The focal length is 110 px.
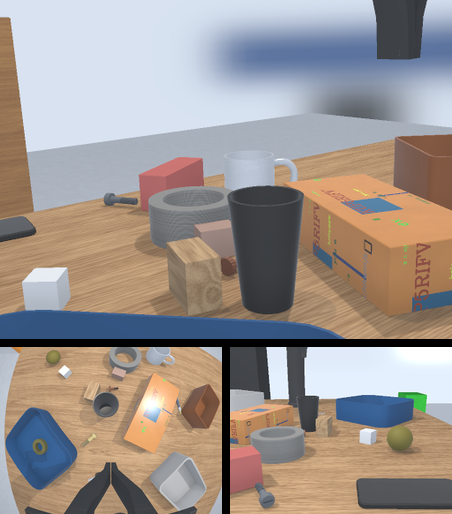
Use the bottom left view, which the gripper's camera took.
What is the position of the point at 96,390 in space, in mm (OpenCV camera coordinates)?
(-44, -119, 324)

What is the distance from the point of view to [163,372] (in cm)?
37.8

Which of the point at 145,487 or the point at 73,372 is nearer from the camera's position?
the point at 73,372

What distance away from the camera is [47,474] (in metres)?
0.38

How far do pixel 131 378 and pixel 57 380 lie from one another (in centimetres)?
27.0

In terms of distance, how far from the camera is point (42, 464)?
0.37 metres

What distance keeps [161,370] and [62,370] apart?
14.44 inches

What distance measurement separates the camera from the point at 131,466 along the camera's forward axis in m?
0.39

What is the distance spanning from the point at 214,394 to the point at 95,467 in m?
0.55

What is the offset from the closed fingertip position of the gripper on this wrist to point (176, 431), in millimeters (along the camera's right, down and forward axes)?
(252, -56, 222)

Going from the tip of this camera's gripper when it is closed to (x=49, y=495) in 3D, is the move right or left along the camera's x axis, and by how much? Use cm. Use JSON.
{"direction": "left", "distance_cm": 26.1}

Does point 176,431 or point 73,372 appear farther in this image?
point 176,431

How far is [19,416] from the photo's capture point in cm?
36.0

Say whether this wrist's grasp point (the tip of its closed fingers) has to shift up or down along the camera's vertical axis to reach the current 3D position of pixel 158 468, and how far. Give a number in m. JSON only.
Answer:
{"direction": "down", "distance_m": 0.082}

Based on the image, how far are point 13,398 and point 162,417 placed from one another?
1.934ft

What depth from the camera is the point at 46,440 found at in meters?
0.37

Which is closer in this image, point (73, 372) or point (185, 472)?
point (73, 372)

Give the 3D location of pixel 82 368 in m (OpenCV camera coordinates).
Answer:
(-0.102, -0.223, 0.364)

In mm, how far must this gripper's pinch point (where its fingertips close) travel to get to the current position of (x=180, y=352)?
573

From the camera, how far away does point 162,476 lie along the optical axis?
0.34 metres

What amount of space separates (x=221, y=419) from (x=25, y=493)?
106.1cm

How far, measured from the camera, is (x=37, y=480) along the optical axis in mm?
349

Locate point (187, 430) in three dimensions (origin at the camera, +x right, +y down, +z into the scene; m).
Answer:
(0.311, -0.001, 0.395)

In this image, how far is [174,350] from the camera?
37.5 cm

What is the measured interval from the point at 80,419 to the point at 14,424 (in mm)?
305
